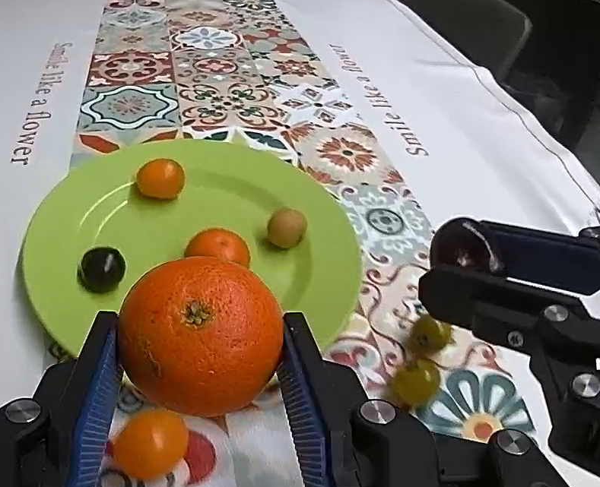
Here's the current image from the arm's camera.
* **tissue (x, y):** Not in view
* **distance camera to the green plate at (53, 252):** 26.5 centimeters
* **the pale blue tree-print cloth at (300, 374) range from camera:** Not found
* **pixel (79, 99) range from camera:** 42.5 centimeters
